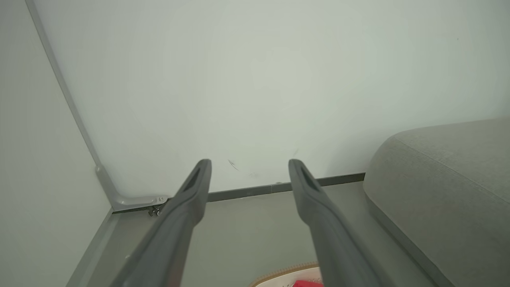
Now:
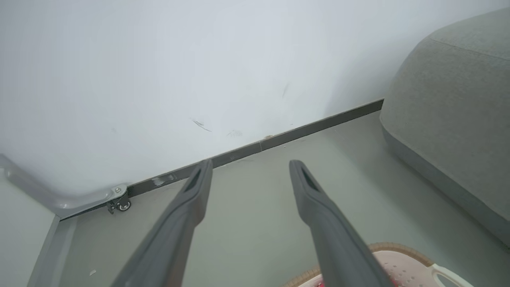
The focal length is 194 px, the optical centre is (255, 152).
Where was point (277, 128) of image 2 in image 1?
[287, 178]
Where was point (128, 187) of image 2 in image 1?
[168, 198]
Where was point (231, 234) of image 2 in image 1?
[239, 249]
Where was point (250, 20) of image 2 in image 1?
[281, 107]
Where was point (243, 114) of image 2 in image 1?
[264, 163]
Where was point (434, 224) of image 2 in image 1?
[396, 271]
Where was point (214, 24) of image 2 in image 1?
[259, 106]
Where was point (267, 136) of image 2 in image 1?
[278, 182]
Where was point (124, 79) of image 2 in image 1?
[196, 126]
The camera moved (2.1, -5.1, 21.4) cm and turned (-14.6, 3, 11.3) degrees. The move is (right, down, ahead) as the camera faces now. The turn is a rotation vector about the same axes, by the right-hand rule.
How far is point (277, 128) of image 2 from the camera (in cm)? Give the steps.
Match in image 1: (287, 178)
Lens distortion: small
Without the rotation = (287, 178) rotated by (14.6, -3, -11.3) degrees = (276, 123)
Parallax in y = 123 - 128 = -5 px, too small to triangulate
Estimated depth ≈ 66.9 cm
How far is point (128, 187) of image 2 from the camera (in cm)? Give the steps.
Match in image 1: (168, 198)
Lens distortion: small
Without the rotation = (168, 198) rotated by (14.6, -3, -11.3) degrees = (165, 165)
Parallax in x = 165 - 128 = 37 px
Pixels from centre = 165 - 255 = -90 px
Depth = (focal length * move right - pixels from centre * move ahead) / parallax = (194 * 2.1 - (-90) * 21.4) / 37 = (407.4 - (-1926)) / 37 = 2333.4 / 37 = 63.1 cm
